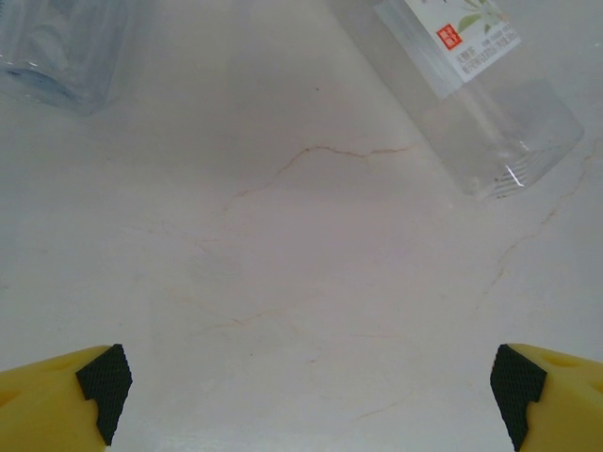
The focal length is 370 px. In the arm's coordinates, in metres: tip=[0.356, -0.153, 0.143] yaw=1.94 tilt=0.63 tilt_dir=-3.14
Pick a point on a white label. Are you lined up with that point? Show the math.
White label: at (472, 33)
Spot straight below the gripper: (253, 315)
Error right in the picture ~ 0.115 m
Error up in the picture ~ 0.156 m
Picture right, in the arm's axes = (cos(yaw), sin(yaw)) = (cos(1.94), sin(1.94)) = (-0.361, 0.933)
Picture up, in the arm's axes = (-sin(yaw), cos(yaw)) = (-0.933, -0.361)
Move = error right * picture right + error up * picture up = 0.115 * (-0.361, 0.933) + 0.156 * (-0.933, -0.361) = (-0.187, 0.051) m
New position = tip + move = (0.356, -0.153) + (-0.187, 0.051) = (0.169, -0.102) m
Length of the move = sqrt((-0.187)**2 + 0.051**2) = 0.194 m
Lined up (within 0.02 m)? 0.194 >= 0.02, so no
